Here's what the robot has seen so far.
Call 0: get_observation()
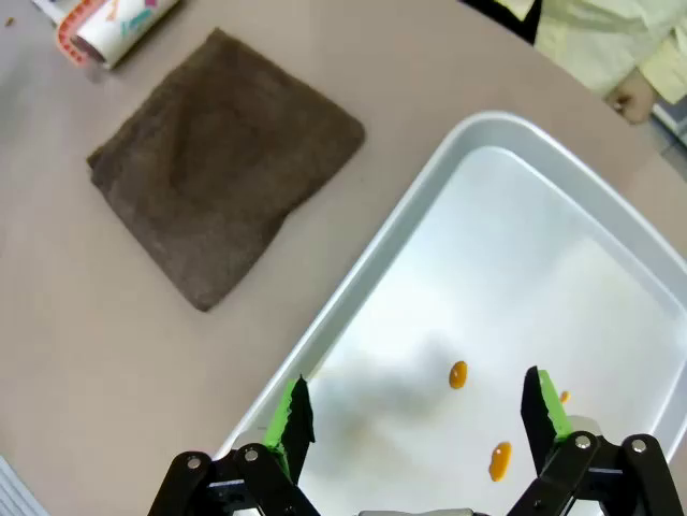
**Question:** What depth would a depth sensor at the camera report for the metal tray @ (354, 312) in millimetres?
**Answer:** 243

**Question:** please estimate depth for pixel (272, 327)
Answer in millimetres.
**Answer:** 244

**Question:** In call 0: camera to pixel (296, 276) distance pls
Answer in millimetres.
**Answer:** 249

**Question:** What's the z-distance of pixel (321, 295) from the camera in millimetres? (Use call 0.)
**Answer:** 246

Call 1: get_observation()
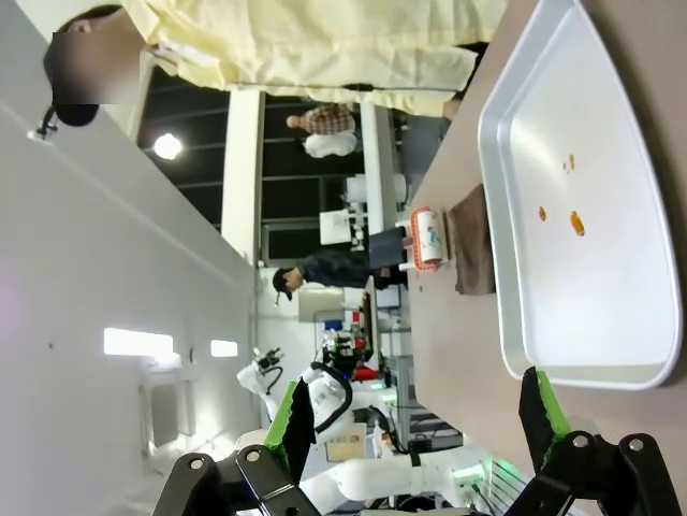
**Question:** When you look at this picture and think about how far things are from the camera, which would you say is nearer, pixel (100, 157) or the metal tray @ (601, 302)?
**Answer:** metal tray @ (601, 302)

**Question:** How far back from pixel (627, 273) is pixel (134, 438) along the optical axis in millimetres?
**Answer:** 2043

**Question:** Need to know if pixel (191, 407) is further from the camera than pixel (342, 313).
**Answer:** no

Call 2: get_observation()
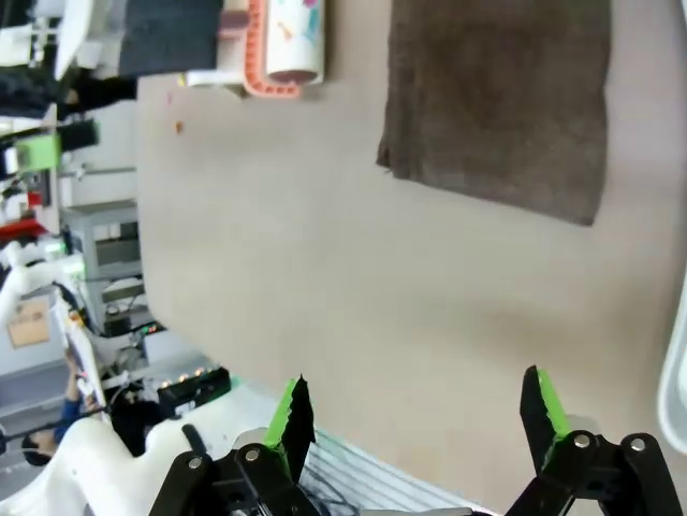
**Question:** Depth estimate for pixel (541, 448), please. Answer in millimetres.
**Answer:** 94

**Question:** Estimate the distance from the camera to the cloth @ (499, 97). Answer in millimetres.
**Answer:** 213

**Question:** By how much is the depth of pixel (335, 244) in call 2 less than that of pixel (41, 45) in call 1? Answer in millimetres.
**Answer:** 1041

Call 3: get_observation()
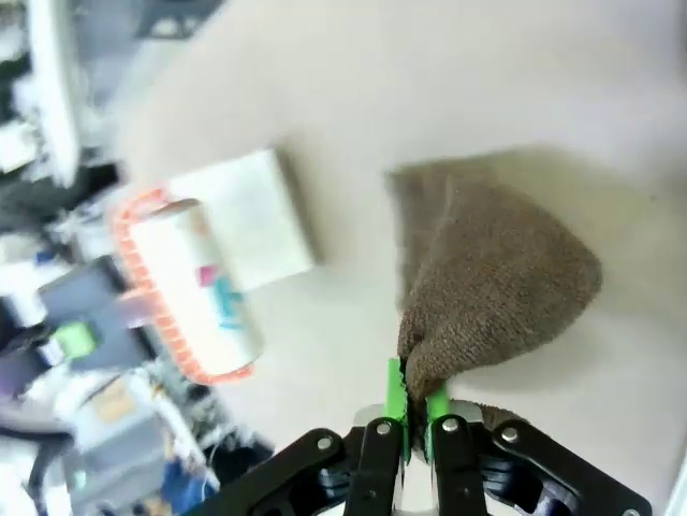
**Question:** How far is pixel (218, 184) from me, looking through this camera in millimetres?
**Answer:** 282

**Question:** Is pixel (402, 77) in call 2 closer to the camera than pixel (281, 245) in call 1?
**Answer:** yes

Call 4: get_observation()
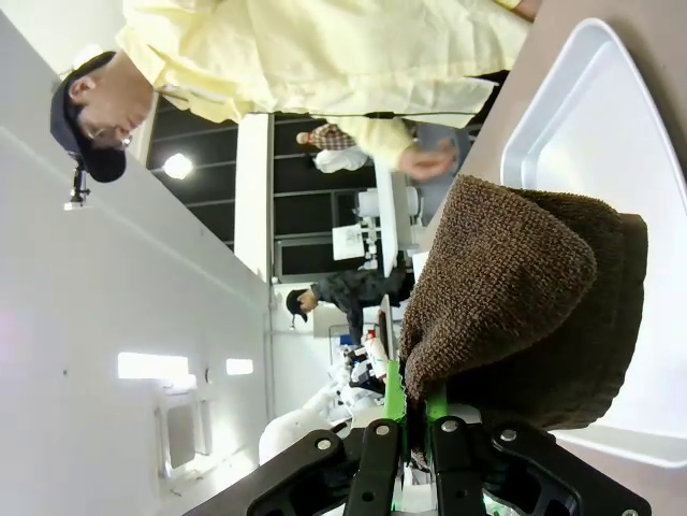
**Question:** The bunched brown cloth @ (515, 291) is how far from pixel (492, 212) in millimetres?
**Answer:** 22

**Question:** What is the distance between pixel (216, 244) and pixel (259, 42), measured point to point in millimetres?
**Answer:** 3838

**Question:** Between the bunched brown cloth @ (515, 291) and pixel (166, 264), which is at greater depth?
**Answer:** pixel (166, 264)

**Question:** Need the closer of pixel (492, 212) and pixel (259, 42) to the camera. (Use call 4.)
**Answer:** pixel (492, 212)

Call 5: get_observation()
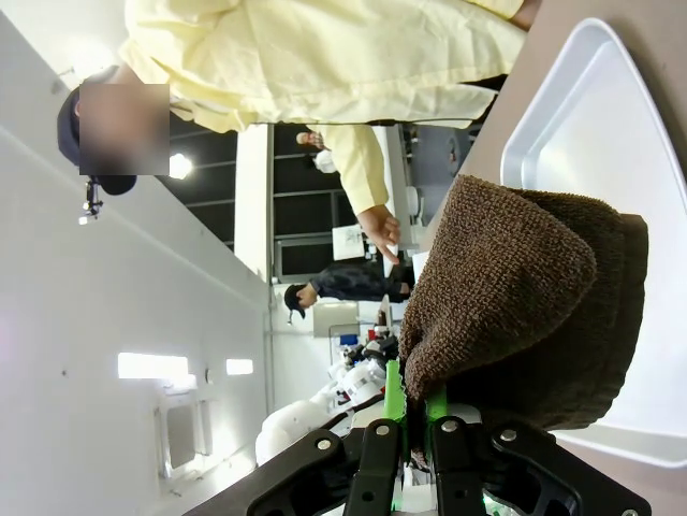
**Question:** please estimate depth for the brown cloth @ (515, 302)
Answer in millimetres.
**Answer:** 99

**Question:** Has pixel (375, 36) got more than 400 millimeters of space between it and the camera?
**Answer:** yes

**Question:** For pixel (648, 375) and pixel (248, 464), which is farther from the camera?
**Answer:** pixel (248, 464)

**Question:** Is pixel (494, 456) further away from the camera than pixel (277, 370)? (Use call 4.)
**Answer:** no

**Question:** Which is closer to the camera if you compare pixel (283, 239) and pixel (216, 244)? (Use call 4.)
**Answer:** pixel (216, 244)

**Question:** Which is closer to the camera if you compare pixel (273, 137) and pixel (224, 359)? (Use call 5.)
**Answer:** pixel (224, 359)

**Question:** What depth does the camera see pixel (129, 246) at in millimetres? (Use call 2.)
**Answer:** 1838

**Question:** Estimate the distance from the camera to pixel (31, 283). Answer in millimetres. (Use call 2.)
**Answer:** 1497

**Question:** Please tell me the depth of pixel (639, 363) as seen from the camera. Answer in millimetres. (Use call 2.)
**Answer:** 189

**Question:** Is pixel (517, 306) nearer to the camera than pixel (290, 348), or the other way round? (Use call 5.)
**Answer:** pixel (517, 306)

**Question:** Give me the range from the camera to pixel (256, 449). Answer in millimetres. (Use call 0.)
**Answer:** 90

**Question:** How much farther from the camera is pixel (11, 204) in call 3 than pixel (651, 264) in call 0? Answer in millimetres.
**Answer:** 1118

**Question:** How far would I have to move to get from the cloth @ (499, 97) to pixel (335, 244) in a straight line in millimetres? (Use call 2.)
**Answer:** 186

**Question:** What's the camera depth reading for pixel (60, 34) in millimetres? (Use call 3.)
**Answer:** 1049

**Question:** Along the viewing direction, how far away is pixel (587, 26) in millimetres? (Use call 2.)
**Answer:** 163

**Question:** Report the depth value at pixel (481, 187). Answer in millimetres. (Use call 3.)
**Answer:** 191

